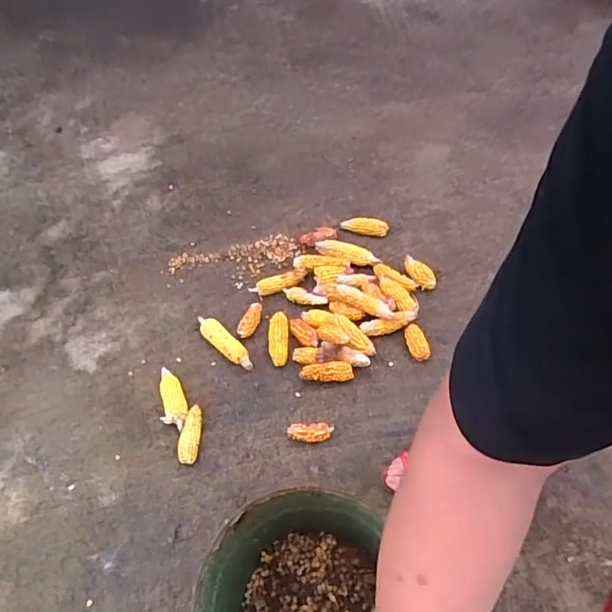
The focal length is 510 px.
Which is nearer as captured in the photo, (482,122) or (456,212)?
(456,212)

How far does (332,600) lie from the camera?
2.667 ft

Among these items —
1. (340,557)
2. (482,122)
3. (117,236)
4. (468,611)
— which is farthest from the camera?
(482,122)

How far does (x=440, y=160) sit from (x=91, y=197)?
102.6 centimetres

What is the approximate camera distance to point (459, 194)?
1448 millimetres

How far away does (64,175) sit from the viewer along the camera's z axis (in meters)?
1.522

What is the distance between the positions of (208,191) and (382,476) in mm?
947

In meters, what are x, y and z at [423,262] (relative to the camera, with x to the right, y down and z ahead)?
(0.293, -0.107, 1.291)

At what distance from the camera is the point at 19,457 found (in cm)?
106.4

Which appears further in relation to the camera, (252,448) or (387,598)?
(252,448)

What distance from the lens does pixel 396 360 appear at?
1.183 metres

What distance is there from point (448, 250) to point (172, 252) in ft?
2.426

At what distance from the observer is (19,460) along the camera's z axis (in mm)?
1061

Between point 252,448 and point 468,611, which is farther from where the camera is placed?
point 252,448

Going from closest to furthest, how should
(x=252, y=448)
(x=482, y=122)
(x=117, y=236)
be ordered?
(x=252, y=448), (x=117, y=236), (x=482, y=122)

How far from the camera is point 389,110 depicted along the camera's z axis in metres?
1.616

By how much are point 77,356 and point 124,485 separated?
1.158 ft

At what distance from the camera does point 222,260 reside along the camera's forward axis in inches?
53.68

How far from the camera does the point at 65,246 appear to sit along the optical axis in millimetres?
1386

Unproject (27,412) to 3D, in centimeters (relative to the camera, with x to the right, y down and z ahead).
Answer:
(-63.4, 24.2, 112.2)

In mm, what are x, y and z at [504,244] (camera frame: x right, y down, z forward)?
(517, -159, 1351)

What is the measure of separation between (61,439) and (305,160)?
1.016 m

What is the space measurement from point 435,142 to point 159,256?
34.58 inches
